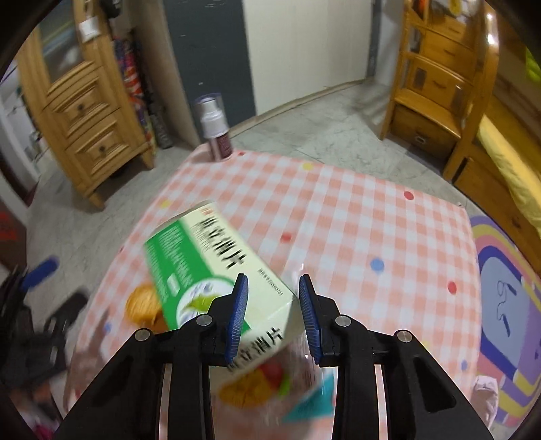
farther one between the peel at (144, 306) and the point at (290, 113): point at (290, 113)
depth offset the point at (298, 275) relative to the wrapper at (270, 382) (millimetres): 53
more distant of the point at (136, 190) / the point at (278, 257): point at (136, 190)
